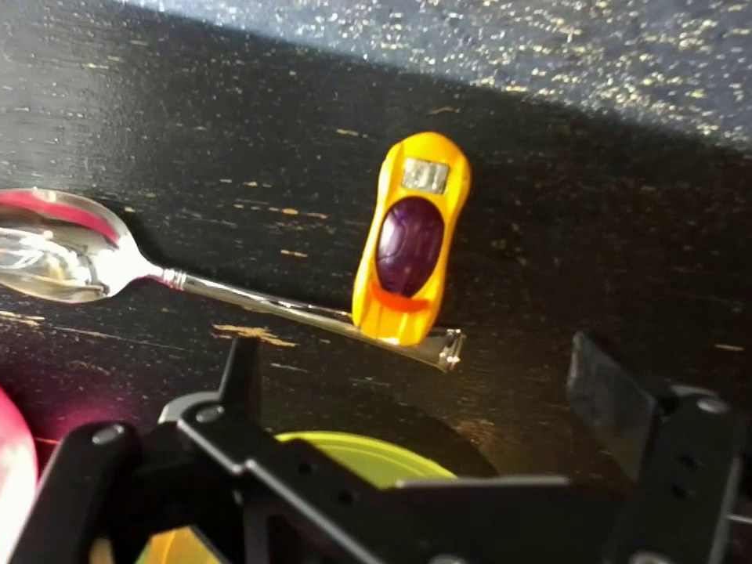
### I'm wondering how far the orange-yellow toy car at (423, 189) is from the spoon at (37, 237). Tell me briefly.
Somewhere around 5 inches.

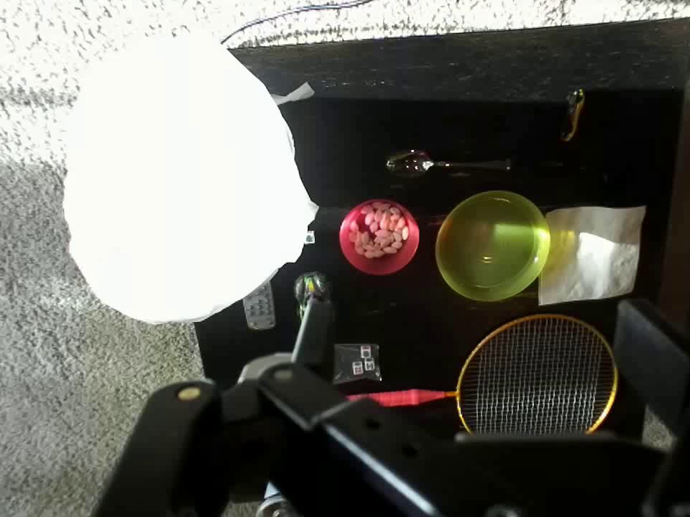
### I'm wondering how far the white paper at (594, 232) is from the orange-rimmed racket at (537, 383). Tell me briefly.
Somewhere around 11 inches.

